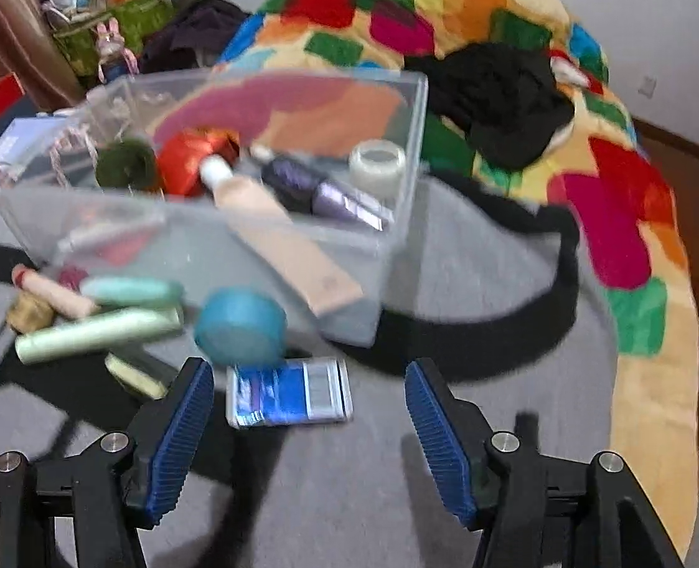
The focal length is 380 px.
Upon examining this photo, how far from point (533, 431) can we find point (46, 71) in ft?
6.928

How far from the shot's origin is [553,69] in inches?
22.52

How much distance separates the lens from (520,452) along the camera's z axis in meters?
0.073

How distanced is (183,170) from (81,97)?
190.1 cm

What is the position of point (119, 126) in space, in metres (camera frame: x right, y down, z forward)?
(-0.196, -0.136, 0.268)

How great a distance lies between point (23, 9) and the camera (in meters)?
0.934

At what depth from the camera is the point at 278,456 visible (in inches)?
5.86

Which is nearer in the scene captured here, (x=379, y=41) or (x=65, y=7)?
(x=379, y=41)

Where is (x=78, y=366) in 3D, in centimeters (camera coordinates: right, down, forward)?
(-14.4, 4.6, 16.6)

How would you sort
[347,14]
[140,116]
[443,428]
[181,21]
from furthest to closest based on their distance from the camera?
[181,21]
[347,14]
[140,116]
[443,428]

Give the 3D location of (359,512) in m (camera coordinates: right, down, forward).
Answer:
(0.006, 0.092, 0.135)

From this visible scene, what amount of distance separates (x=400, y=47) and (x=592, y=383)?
0.704 meters

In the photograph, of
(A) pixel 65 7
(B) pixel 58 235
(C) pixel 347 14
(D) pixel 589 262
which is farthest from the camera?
(A) pixel 65 7

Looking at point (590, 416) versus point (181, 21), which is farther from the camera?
point (181, 21)

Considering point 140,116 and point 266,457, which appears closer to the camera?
point 266,457

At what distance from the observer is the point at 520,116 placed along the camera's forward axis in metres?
0.534

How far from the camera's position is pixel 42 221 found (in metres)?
0.173

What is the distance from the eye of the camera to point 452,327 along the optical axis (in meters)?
0.191

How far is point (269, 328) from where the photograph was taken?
0.154 meters

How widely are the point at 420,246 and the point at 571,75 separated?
25.25 inches

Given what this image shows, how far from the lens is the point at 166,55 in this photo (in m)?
0.791

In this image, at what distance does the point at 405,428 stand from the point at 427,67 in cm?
58.3

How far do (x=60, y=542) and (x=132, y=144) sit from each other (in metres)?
0.227
